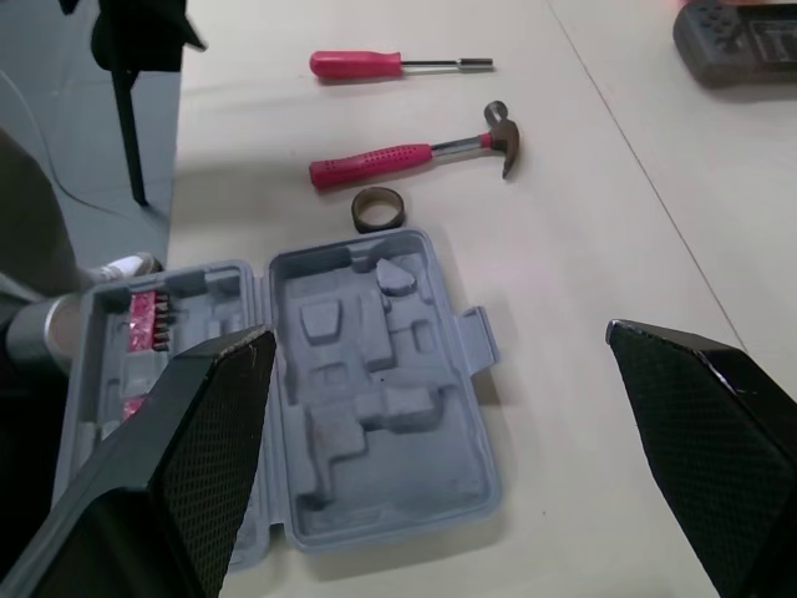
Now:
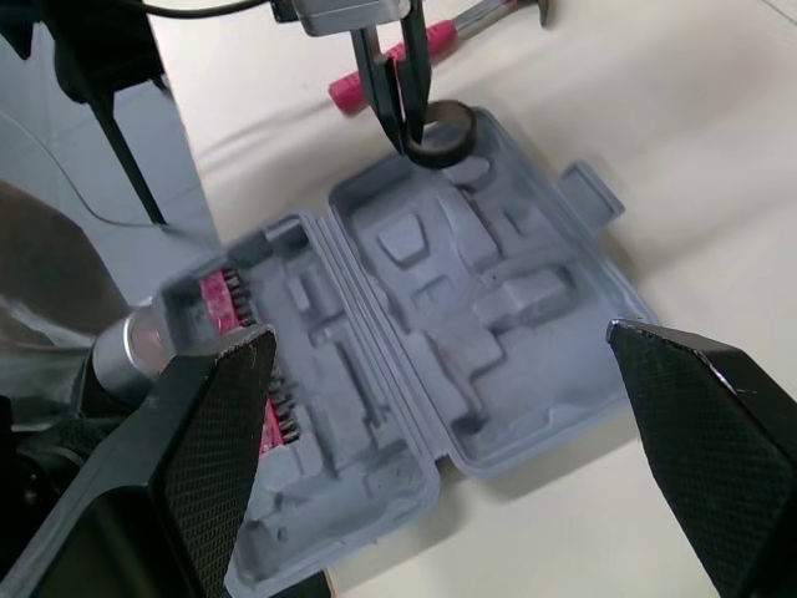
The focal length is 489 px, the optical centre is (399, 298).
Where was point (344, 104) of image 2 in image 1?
[318, 182]
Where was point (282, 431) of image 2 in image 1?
hidden
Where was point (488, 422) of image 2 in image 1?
[331, 505]
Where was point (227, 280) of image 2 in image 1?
[157, 303]
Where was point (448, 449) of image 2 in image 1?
[285, 519]
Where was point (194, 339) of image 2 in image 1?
[108, 345]
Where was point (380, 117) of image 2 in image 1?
moved
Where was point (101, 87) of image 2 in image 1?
[129, 63]
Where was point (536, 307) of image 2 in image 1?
[405, 417]
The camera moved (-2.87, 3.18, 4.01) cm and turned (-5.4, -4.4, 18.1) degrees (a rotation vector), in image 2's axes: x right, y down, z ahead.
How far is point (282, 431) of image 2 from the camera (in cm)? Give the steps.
In image 1: hidden, so can't triangulate
Depth ~ 27.0 cm
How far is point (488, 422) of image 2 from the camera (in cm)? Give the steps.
In image 1: (331, 505)
Lens distortion: small
Without the rotation = (331, 505) rotated by (5.4, 4.4, -18.1) degrees = (428, 457)
Disparity in x = 428 - 488 = -60 px
Pixels from centre = 428 - 399 = 29 px
Depth = (focal length * move right - pixels from centre * move ahead) / disparity = (489 * (-2.87) - 29 * 4.01) / (-60) = (-1403.43 - 116.29) / (-60) = -1519.72 / (-60) = 25.3 cm
